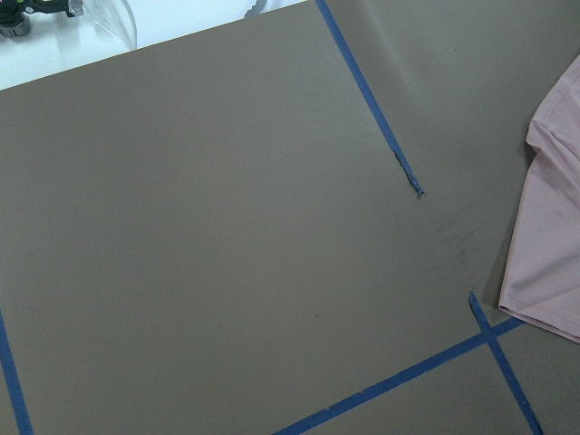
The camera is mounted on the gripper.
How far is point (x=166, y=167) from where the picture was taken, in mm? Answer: 409
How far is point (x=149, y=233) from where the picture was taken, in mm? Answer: 392
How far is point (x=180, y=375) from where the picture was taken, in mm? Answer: 363
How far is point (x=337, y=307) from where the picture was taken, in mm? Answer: 390
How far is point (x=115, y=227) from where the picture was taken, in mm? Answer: 390
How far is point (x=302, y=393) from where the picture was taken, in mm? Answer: 368
